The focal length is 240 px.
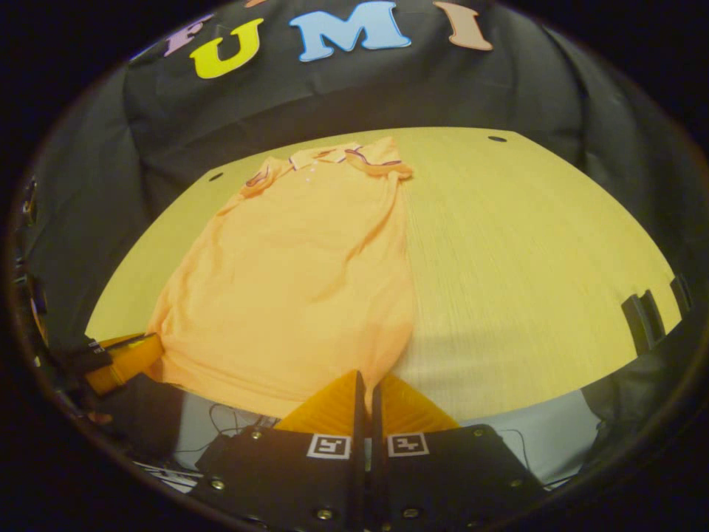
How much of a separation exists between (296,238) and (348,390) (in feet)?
0.716

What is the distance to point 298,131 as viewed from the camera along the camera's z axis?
2.140ft

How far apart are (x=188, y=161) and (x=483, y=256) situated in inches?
42.61

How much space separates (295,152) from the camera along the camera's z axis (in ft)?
1.931

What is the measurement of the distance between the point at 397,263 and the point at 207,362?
0.218 meters

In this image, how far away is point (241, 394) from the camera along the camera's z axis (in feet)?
0.493

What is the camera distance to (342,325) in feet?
0.623

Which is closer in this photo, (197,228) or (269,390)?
(269,390)

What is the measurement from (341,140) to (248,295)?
581 millimetres

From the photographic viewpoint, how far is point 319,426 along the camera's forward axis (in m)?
0.077

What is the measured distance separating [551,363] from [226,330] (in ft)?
0.972

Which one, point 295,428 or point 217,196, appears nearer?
point 295,428

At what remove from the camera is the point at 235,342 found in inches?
7.46

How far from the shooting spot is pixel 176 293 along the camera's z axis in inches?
9.51

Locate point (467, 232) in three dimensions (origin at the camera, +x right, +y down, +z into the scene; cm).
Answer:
(12.7, -4.4, 24.1)

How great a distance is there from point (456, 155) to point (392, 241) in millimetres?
316

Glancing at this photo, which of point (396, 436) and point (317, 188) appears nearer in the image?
point (396, 436)

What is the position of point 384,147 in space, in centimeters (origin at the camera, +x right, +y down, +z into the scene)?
(5.8, -27.5, 42.1)

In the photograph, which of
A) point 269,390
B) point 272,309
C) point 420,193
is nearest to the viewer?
point 269,390

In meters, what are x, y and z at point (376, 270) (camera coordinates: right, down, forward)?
(0.021, 0.005, 0.227)

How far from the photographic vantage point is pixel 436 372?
0.484ft

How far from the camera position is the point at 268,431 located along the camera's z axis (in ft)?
0.207

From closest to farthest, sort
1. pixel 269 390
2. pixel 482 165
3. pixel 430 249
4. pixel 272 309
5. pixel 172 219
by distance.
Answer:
1. pixel 269 390
2. pixel 272 309
3. pixel 430 249
4. pixel 482 165
5. pixel 172 219
